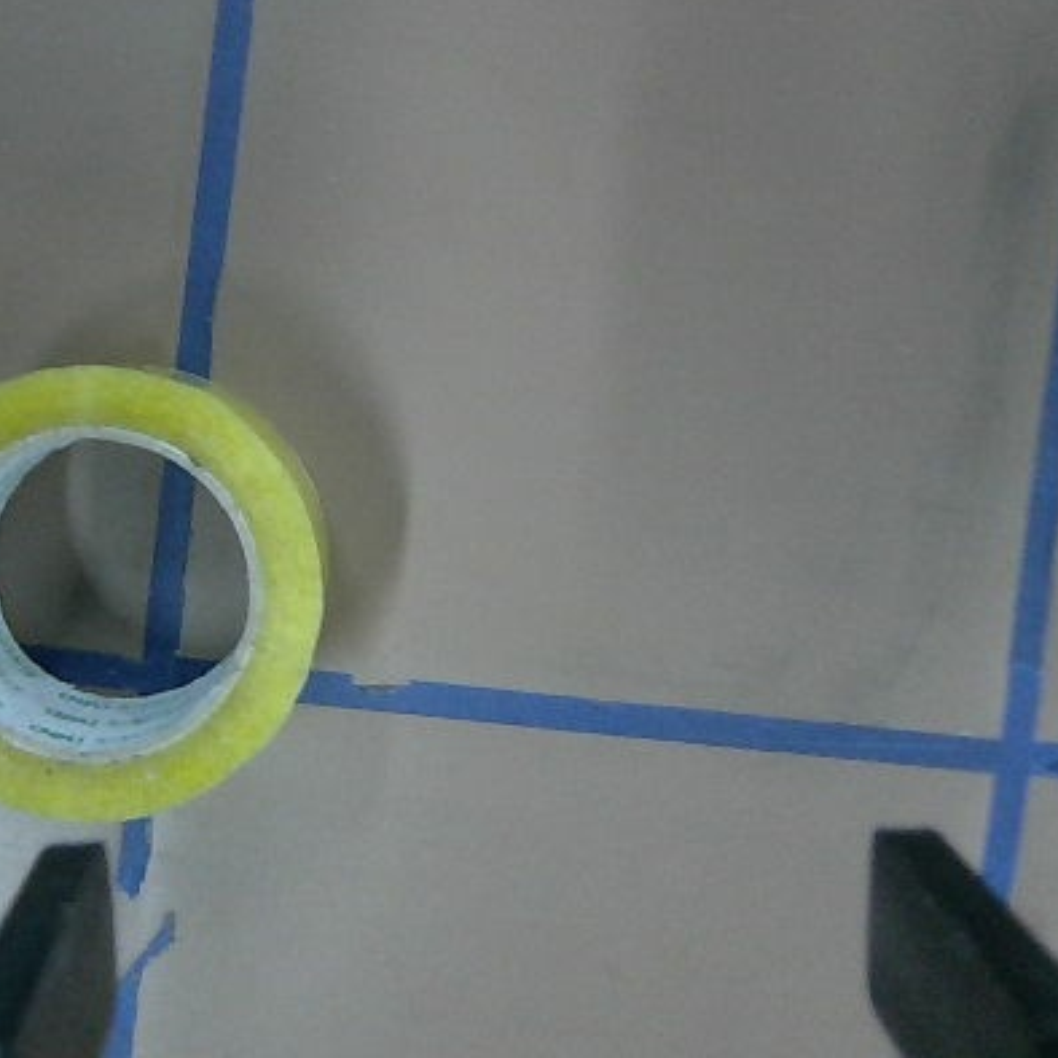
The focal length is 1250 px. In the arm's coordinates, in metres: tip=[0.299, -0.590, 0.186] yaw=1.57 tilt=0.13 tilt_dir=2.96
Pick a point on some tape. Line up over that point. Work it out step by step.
Tape: pixel (57, 750)
Spot straight below the gripper: (424, 641)
Gap right in the image ~ -0.092 m
Gap up in the image ~ -0.018 m
Image right, in the arm's axes = (cos(yaw), sin(yaw)) = (cos(1.57), sin(1.57)) = (0.001, 1.000)
Image up, in the arm's axes = (-sin(yaw), cos(yaw)) = (-1.000, 0.001)
Move = gap right * image right + gap up * image up = -0.092 * (0.001, 1.000) + (-0.018) * (-1.000, 0.001) = (0.018, -0.092) m
Goal = tip + move = (0.299, -0.590) + (0.018, -0.092) = (0.317, -0.682) m
Length of the move = sqrt(0.018**2 + (-0.092)**2) = 0.094 m
Lined up already (within 0.02 m)? 0.094 >= 0.02, so no
